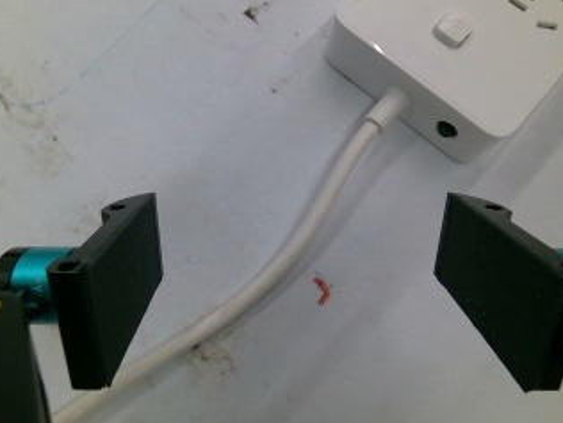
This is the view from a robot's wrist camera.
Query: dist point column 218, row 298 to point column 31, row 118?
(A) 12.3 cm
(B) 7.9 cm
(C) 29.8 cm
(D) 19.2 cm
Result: (A)
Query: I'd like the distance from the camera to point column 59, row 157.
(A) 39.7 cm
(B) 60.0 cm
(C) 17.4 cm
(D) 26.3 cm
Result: (C)
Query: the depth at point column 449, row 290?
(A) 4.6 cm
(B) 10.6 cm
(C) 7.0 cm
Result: (B)
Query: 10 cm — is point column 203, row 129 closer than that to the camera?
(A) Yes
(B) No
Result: (B)
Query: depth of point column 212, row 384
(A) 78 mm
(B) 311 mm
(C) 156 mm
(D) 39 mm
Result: (C)
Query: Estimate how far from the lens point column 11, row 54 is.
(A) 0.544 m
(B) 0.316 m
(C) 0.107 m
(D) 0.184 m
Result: (D)
